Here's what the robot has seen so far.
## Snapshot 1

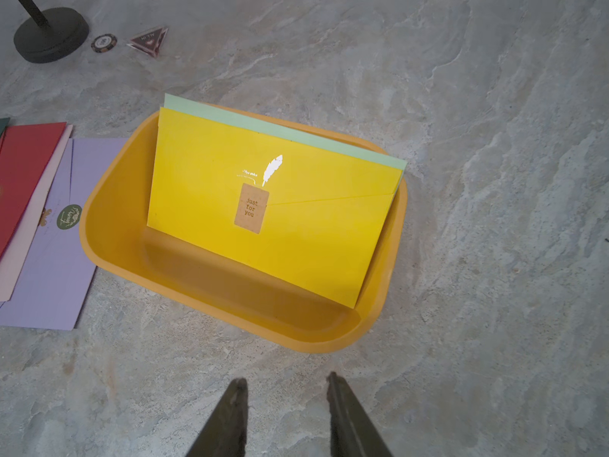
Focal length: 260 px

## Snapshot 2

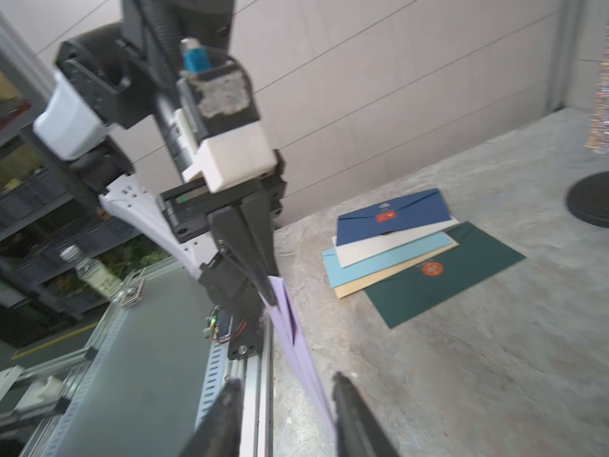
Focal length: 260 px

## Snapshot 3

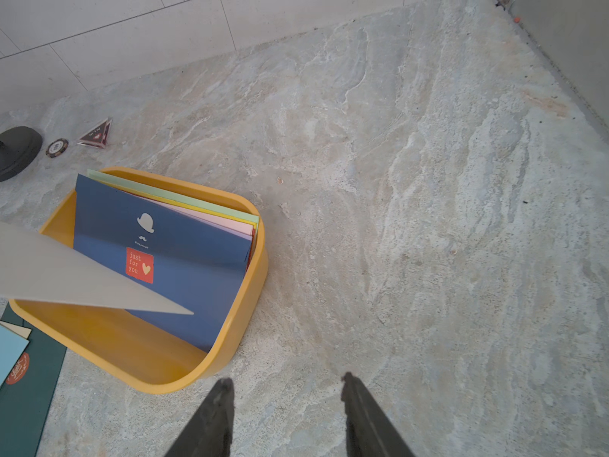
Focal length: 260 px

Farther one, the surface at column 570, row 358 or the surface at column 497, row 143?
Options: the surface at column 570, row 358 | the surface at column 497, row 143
the surface at column 497, row 143
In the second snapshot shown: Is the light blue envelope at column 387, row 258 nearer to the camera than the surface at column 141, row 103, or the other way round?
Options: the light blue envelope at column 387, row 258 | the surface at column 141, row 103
the surface at column 141, row 103
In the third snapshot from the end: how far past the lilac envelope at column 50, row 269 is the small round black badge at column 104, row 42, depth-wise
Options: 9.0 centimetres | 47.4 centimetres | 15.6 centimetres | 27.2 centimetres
15.6 centimetres
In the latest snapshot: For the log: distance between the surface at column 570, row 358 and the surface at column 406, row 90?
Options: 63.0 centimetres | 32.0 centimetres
32.0 centimetres
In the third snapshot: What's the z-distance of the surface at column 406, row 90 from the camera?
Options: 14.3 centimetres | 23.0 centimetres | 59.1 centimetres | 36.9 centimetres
36.9 centimetres
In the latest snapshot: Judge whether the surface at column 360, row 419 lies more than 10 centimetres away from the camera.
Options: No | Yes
No
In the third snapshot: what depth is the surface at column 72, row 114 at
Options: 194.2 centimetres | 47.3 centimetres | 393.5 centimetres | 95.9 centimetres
47.3 centimetres
